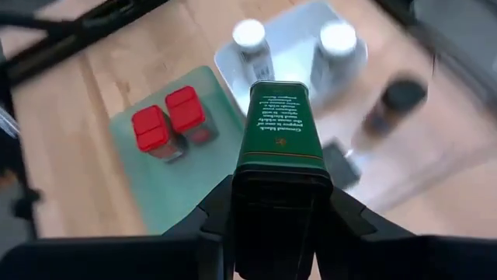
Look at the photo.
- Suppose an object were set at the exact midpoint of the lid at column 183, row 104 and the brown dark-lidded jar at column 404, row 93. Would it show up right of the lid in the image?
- yes
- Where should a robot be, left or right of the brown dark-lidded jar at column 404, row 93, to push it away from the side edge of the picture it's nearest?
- right
